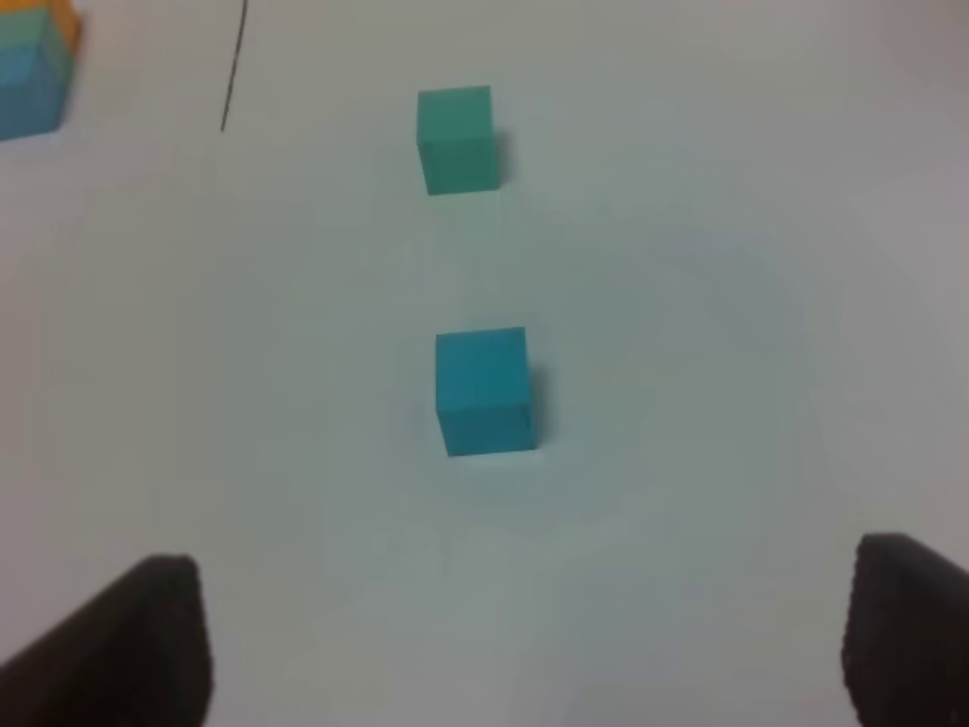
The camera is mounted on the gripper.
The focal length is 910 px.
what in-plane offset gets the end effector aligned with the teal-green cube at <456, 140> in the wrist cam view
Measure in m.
left: 0.016m; up: 0.002m
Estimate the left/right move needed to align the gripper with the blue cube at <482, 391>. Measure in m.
left: 0.003m
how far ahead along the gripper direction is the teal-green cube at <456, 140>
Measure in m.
0.393m
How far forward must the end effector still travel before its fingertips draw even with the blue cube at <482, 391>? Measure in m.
0.250m
